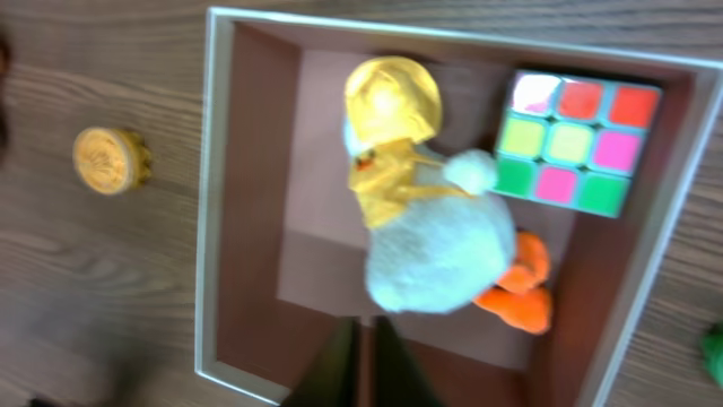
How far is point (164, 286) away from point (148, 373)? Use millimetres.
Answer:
103 mm.
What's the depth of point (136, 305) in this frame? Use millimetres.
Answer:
338 mm.
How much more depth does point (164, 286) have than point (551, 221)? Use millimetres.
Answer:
102 mm.
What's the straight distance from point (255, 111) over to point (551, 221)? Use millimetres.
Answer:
184 mm.
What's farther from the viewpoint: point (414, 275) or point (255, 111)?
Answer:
Point (255, 111).
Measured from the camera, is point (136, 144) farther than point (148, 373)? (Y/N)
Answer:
N.
